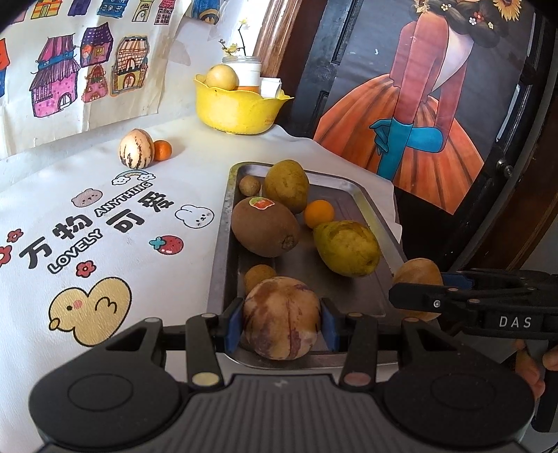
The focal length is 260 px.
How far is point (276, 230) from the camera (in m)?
0.21
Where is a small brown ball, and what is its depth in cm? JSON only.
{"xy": [248, 186], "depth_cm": 30.5}
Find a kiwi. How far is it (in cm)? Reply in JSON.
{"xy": [264, 225], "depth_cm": 21.2}
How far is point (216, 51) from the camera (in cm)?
46.6
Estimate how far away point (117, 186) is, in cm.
25.8
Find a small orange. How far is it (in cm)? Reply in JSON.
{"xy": [318, 213], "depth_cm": 27.8}
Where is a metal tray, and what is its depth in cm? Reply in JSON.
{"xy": [365, 294], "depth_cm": 23.3}
